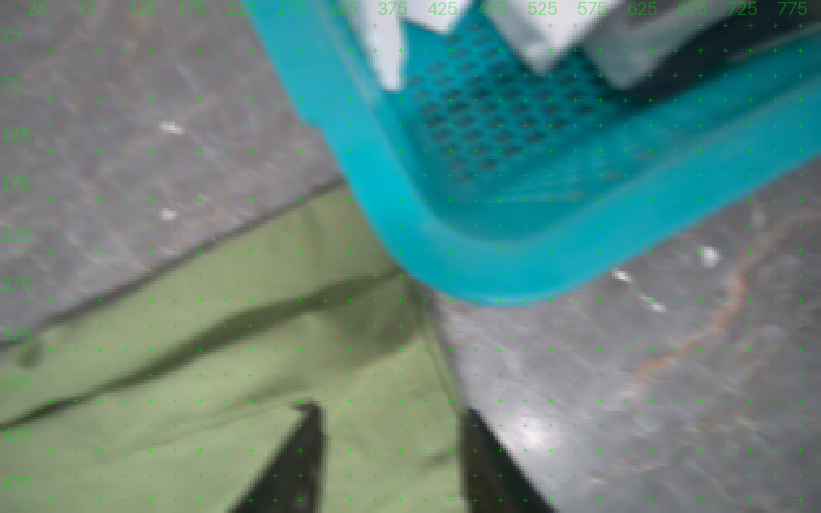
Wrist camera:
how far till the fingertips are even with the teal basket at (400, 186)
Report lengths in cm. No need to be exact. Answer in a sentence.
Along the gripper's pointing direction, the teal basket at (400, 186) lies ahead of the fingertips by 1cm.

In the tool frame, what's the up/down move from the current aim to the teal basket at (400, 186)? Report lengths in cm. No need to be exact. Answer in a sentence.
The up/down offset of the teal basket at (400, 186) from the tool axis, in the end effector's frame, is 7cm up.

